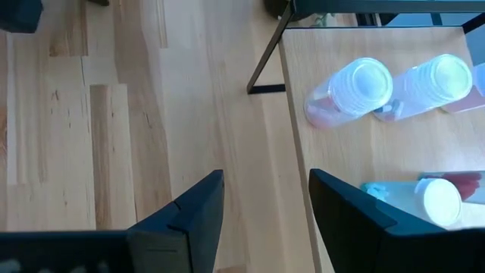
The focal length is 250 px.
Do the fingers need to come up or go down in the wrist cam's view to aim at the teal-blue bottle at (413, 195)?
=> In the camera picture, the vertical way to aim at the teal-blue bottle at (413, 195) is down.
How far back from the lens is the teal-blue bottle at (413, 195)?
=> The distance between the lens and the teal-blue bottle at (413, 195) is 14.6 cm.
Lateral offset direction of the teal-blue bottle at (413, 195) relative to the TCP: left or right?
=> The side of the gripper that the teal-blue bottle at (413, 195) is on is the right.
